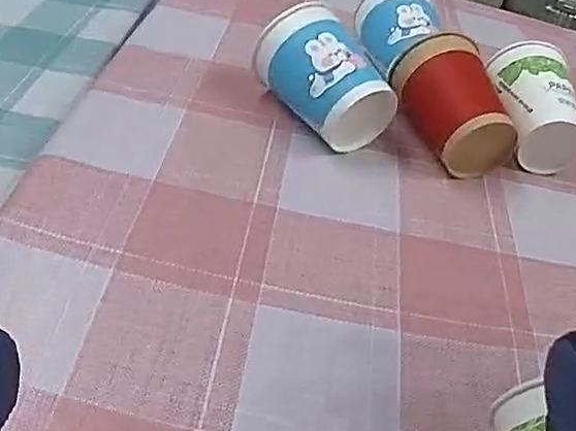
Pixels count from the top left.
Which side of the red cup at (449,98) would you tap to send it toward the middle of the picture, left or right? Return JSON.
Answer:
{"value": "right"}
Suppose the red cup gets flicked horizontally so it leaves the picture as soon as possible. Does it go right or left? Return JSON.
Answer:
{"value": "right"}
